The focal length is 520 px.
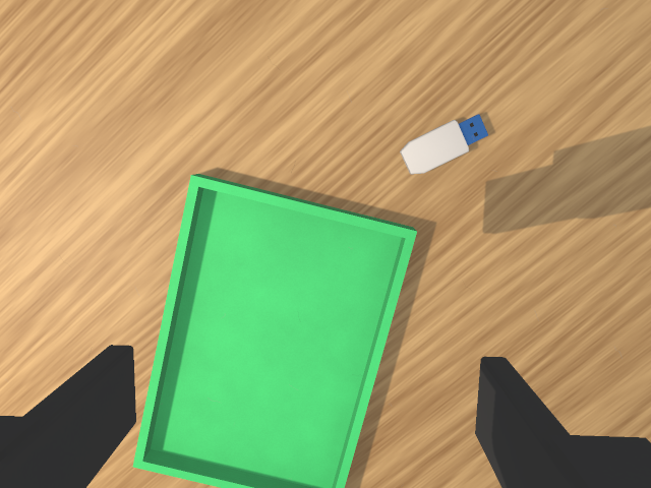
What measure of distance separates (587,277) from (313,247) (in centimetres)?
15.0

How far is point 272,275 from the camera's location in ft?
0.94

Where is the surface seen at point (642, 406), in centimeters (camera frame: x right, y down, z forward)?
(18.1, 9.2, 29.8)

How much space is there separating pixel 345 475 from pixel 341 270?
115 millimetres

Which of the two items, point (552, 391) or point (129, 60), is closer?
point (129, 60)

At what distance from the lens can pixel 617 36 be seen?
0.862 feet

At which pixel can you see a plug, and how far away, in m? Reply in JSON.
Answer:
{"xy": [442, 144], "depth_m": 0.266}

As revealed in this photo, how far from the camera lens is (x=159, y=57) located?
10.59 inches

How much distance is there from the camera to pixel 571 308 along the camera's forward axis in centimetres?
28.8

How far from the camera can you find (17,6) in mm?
266

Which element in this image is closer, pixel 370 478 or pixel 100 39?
pixel 100 39

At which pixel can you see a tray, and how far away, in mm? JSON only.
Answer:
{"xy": [269, 339], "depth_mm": 292}

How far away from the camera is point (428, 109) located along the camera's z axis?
0.889ft

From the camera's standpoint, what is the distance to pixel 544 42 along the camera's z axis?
0.866ft

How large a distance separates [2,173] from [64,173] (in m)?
0.03

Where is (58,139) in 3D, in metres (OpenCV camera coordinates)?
(-0.142, -0.055, 0.278)

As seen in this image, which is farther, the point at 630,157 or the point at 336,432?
the point at 336,432

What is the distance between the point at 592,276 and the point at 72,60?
0.980 feet

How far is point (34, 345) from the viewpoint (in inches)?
11.76
